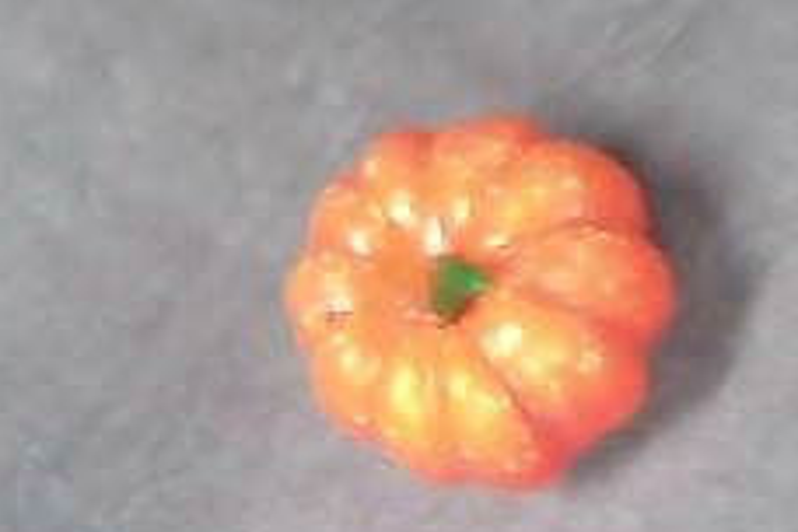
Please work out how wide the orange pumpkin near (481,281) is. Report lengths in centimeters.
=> about 7.9 cm
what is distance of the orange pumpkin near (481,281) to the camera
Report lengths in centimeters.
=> about 32.7 cm
